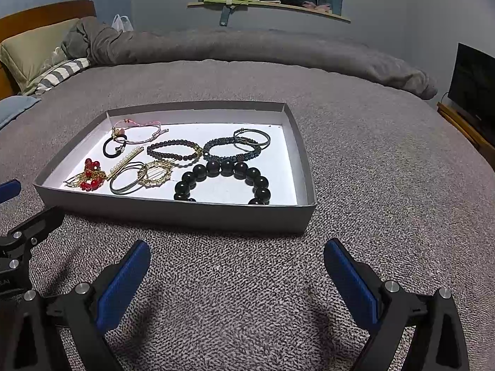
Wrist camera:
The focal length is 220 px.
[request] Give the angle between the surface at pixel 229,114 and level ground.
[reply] About 83 deg
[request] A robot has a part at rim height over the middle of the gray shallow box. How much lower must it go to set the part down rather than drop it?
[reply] About 30 mm
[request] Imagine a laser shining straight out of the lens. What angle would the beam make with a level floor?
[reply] About 43 deg
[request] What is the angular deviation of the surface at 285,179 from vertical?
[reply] About 88 deg
